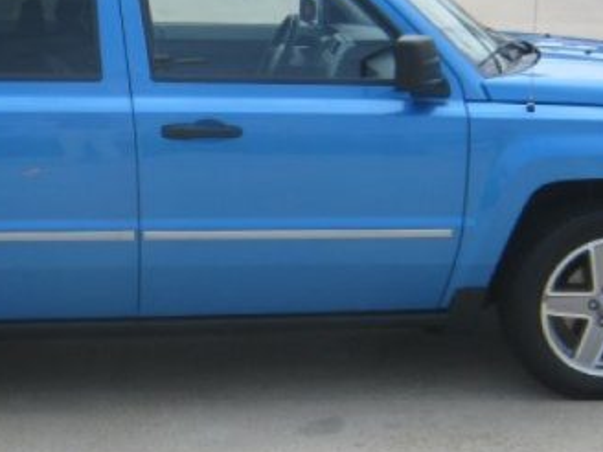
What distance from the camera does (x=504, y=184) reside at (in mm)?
5799

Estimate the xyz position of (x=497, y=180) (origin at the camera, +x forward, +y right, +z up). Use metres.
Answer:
(5.79, 0.70, 0.16)

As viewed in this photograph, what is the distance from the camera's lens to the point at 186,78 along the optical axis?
570cm

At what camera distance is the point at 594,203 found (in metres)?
6.02

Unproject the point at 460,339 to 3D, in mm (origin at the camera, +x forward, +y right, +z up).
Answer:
(6808, 668, -478)

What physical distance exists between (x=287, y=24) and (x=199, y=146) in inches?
24.1

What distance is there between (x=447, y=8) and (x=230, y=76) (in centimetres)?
109

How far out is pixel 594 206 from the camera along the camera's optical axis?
6.00m

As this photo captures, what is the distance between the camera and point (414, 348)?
6.67m

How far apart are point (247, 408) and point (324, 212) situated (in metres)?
0.82

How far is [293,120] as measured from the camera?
18.6 feet

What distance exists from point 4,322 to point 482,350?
2.06 metres

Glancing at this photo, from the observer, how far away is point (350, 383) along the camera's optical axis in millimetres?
6246

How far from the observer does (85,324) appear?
5.77 m

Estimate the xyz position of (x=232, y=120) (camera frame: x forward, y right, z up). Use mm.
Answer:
(5640, -244, 373)

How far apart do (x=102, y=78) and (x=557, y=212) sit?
1.76 meters

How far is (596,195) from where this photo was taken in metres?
6.04

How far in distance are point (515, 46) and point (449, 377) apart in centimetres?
137
